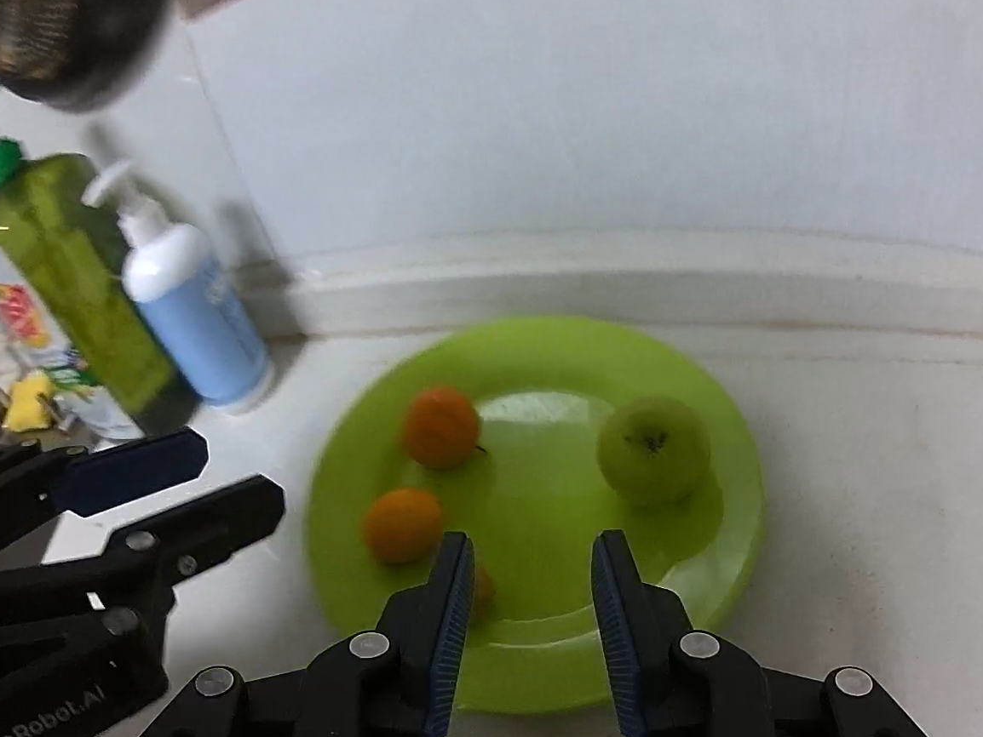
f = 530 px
Q: the green apple seen at (654, 443), width
In centimetres, please. Leave out the unit.
A: 4.8
Q: Do you think the green apple seen at (654, 443) or the lime-green plate seen at (531, 501) is closer to the camera?
A: green apple
Q: need distance the green apple seen at (654, 443) to the lime-green plate seen at (531, 501)
In centimetres, please. Leave out the unit.
A: 7.1
